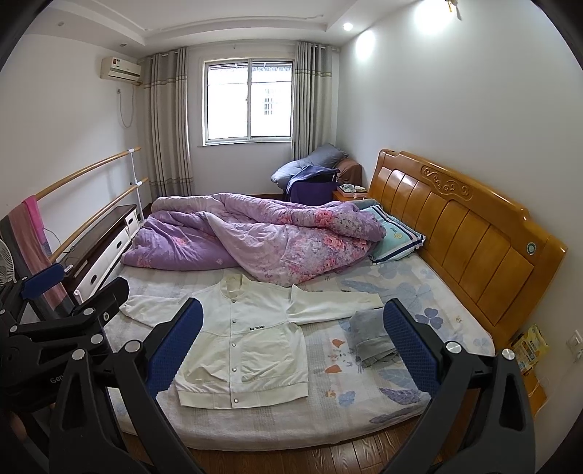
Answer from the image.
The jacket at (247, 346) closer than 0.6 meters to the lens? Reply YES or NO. NO
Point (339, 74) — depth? roughly 2.82 meters
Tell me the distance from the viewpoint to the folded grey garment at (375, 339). roughly 0.74 meters
